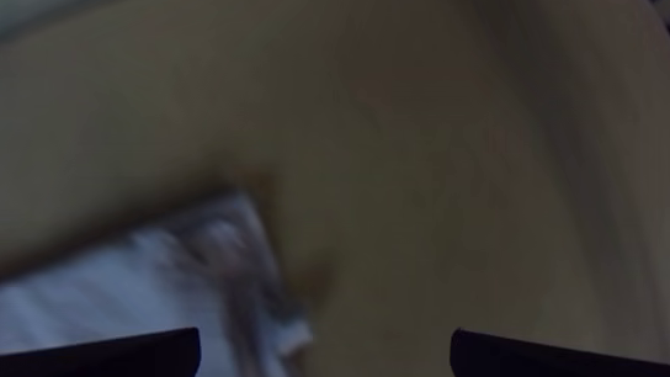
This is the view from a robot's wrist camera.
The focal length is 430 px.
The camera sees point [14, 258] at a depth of 21 cm.
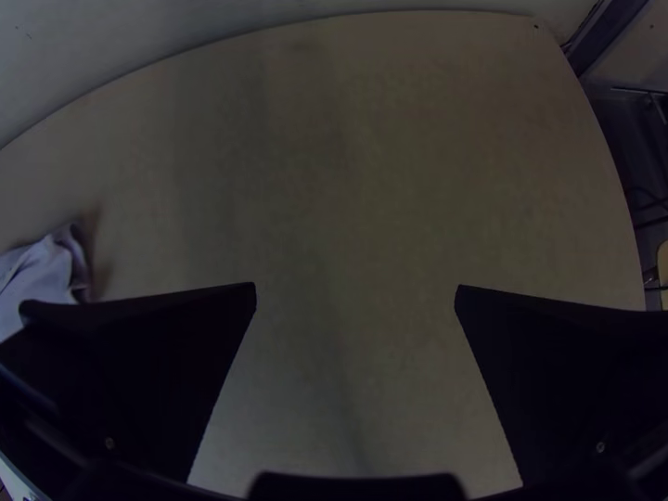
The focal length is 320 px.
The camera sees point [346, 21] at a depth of 27 cm.
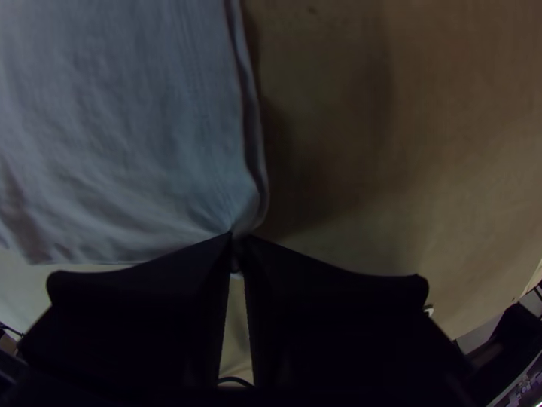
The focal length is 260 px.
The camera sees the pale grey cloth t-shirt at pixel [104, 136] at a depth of 9 cm.
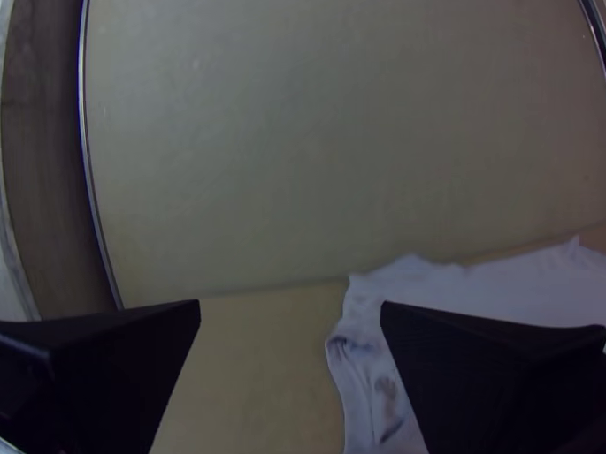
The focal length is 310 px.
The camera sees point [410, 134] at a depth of 55 cm.
